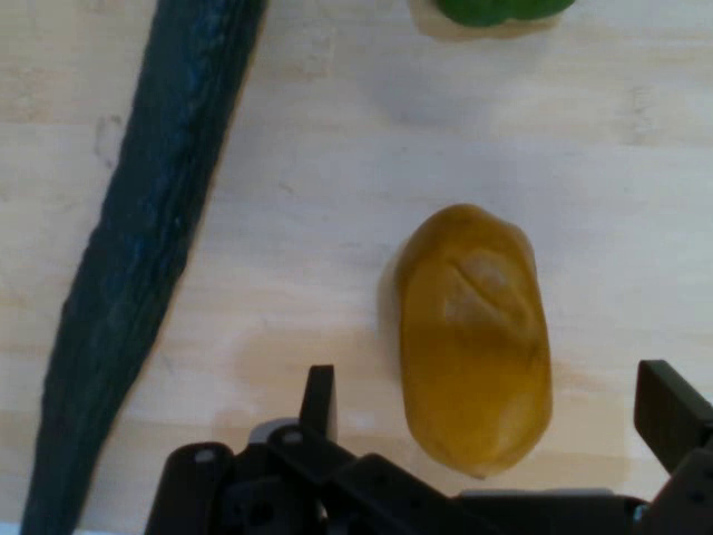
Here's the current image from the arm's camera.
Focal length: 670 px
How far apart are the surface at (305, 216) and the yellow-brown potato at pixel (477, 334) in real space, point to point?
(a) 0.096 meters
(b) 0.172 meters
(a) 0.096 meters
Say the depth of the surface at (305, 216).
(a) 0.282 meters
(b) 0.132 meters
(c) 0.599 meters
(a) 0.282 meters
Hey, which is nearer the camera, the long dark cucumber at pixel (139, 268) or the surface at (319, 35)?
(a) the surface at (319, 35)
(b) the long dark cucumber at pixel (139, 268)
(b) the long dark cucumber at pixel (139, 268)
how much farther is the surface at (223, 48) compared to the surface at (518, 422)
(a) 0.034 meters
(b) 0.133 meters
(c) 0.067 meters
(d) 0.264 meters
(a) 0.034 meters
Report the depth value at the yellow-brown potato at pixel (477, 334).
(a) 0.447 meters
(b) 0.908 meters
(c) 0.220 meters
(c) 0.220 meters
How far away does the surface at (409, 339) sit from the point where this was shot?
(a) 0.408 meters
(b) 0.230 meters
(b) 0.230 meters
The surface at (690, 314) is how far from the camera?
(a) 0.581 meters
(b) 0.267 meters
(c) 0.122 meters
(b) 0.267 meters
